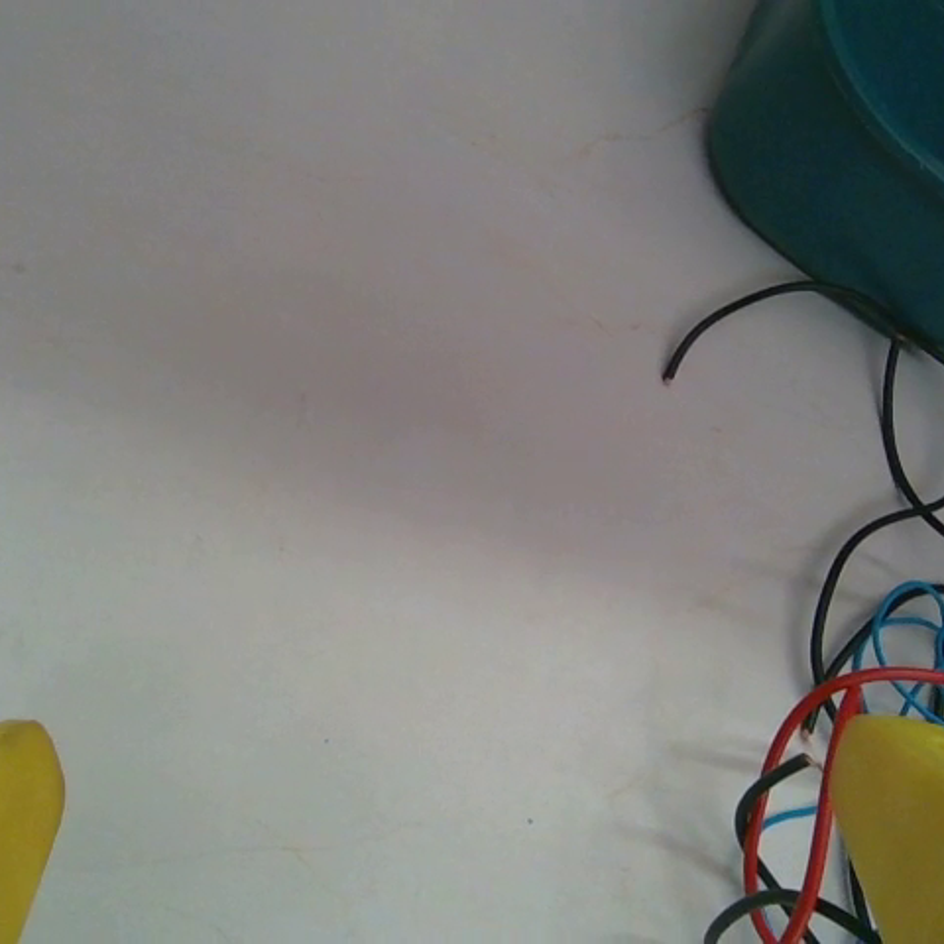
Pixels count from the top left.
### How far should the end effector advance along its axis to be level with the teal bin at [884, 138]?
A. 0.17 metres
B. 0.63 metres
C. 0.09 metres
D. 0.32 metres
A. 0.17 metres

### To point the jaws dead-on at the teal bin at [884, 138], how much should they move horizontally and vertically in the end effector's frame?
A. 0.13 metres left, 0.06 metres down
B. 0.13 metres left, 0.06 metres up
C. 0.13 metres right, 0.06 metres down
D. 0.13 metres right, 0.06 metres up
D. 0.13 metres right, 0.06 metres up

